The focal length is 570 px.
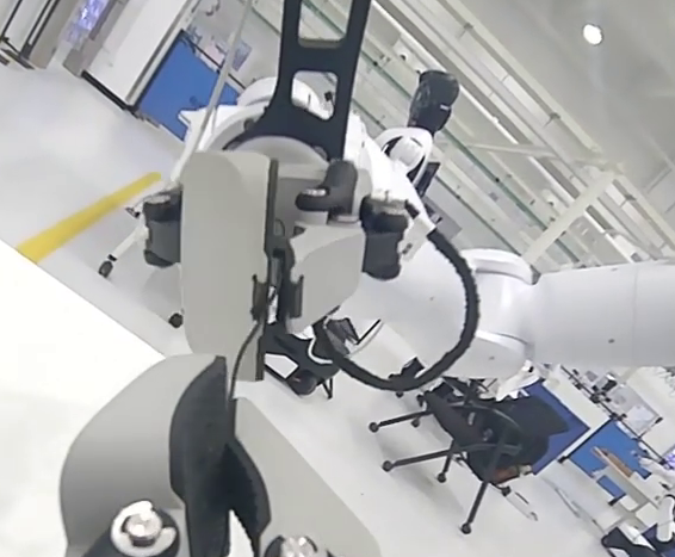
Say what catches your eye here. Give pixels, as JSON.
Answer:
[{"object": "zip tie", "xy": [233, 375]}]

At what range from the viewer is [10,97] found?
3521 millimetres

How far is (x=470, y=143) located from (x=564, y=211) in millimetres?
1096

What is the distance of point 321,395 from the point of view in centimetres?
319.2

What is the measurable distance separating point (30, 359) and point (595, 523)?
17.601ft

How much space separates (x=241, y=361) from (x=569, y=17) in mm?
5970

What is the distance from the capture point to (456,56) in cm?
589.2

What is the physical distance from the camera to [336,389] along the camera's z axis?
3.455m

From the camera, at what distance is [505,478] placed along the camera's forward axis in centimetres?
334.1

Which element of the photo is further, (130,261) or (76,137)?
(76,137)

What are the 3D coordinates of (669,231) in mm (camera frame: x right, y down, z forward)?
(2999, -387, 5965)

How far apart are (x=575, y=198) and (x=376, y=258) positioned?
6287 mm

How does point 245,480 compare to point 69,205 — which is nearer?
point 245,480

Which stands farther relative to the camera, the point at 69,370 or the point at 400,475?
the point at 400,475

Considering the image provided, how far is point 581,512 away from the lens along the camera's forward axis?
4879mm

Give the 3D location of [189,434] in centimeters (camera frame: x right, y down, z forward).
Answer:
(-2.6, 2.8, 9.9)

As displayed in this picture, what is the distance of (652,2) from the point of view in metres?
5.140

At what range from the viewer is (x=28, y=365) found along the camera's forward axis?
19.11 inches
